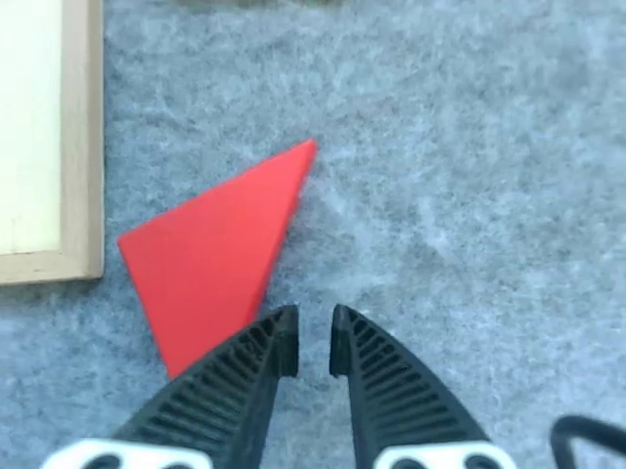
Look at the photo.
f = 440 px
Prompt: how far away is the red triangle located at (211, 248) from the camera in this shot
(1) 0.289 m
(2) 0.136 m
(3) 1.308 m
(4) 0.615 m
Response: (2) 0.136 m

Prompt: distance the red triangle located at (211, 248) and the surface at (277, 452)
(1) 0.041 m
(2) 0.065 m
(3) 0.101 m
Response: (2) 0.065 m

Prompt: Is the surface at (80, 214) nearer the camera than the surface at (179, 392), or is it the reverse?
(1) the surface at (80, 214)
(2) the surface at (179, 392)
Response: (2) the surface at (179, 392)

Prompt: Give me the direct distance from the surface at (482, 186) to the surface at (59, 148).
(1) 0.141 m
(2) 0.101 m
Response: (1) 0.141 m

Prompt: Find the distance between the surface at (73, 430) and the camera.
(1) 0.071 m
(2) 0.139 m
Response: (2) 0.139 m

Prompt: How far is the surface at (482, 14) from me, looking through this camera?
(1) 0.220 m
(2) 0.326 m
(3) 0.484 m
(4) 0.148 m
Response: (4) 0.148 m

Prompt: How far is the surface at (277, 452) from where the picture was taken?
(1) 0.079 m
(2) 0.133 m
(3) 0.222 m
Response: (2) 0.133 m

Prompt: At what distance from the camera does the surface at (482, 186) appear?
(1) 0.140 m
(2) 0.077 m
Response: (1) 0.140 m

